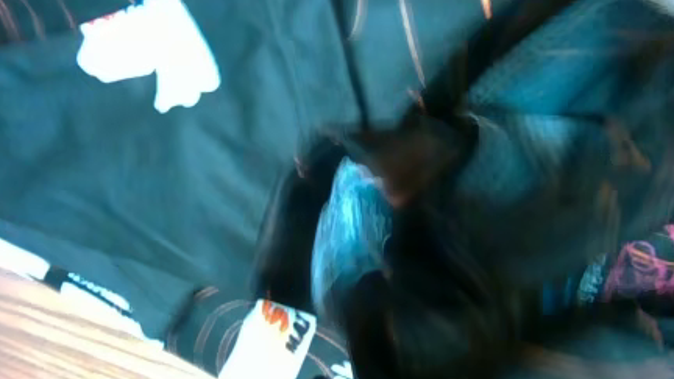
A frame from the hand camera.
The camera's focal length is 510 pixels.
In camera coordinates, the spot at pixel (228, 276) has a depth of 0.179 m.
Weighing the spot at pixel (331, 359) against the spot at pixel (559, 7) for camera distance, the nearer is the spot at pixel (559, 7).
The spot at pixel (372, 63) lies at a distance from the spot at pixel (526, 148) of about 0.048 m.
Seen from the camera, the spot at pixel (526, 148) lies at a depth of 0.132 m.
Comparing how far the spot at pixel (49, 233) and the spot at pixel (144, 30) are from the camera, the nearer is the spot at pixel (144, 30).
